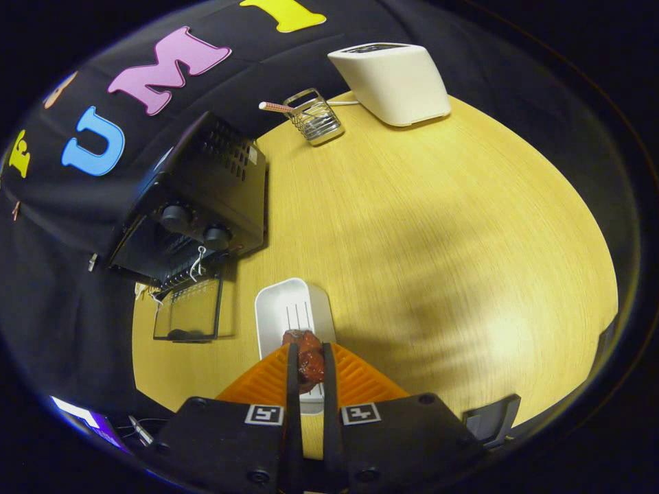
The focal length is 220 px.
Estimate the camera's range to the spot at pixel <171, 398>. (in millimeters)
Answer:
289 millimeters.
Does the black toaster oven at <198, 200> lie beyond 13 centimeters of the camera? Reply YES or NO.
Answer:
YES.
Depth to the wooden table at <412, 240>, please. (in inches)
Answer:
8.8 inches.
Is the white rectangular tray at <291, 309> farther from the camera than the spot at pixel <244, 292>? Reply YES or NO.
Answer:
NO.
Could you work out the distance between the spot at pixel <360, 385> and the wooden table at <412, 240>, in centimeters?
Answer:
17.6 centimeters.
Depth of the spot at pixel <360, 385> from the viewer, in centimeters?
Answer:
8.5 centimeters.
